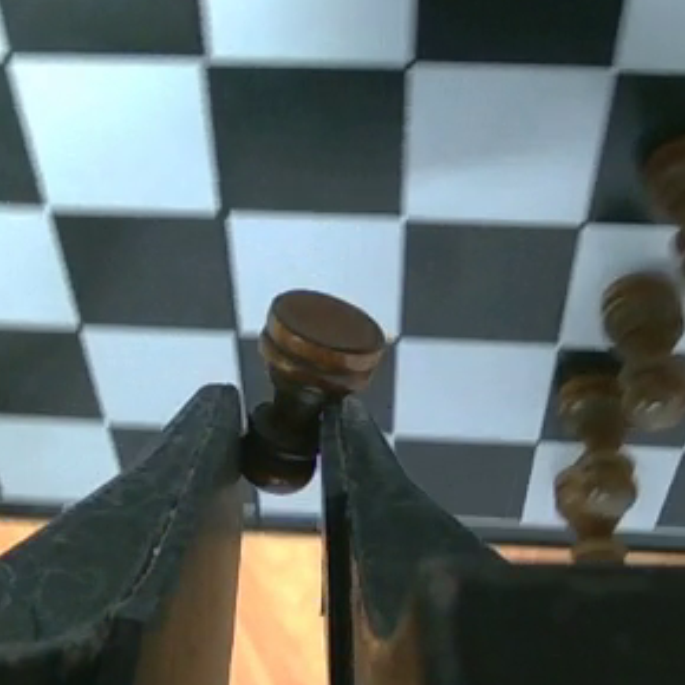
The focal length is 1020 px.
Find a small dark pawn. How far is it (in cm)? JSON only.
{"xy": [320, 336], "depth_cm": 12.8}
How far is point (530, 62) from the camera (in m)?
0.157
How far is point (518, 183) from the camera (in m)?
0.174
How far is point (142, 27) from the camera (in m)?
0.158
